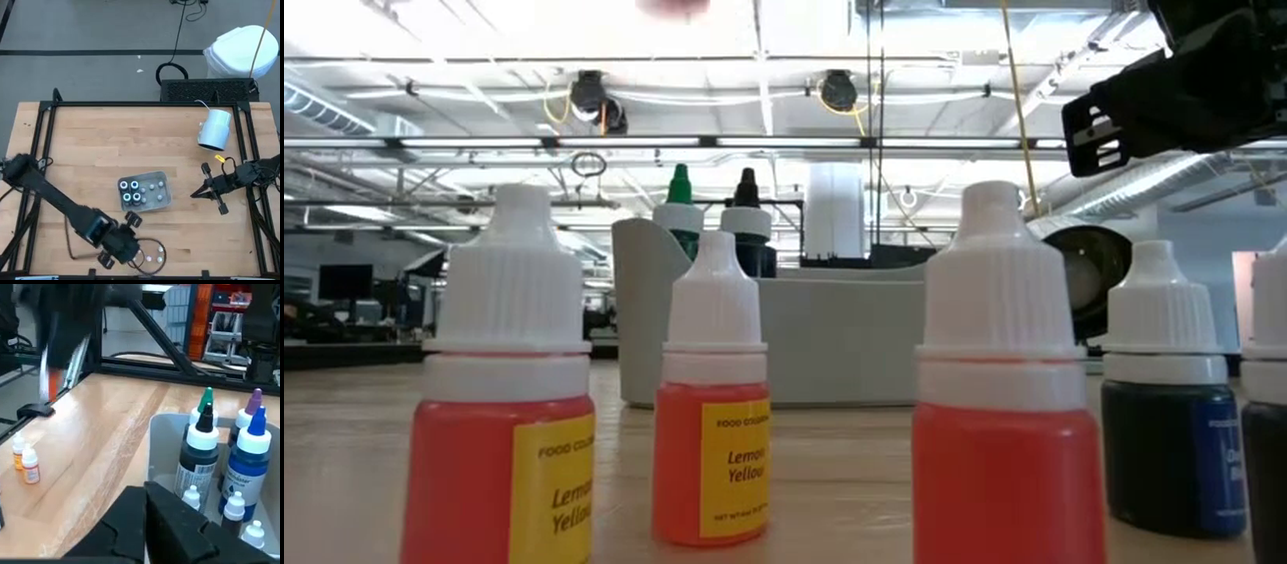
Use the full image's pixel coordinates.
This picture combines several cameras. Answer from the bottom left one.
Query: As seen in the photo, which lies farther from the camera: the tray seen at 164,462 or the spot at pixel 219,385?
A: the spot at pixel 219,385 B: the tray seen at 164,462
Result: A
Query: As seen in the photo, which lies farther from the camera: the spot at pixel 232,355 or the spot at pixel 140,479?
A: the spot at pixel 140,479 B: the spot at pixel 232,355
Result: B
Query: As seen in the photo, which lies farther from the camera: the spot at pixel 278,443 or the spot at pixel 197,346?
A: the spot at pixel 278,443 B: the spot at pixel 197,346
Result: B
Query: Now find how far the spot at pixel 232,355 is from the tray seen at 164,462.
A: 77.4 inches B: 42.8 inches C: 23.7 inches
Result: A
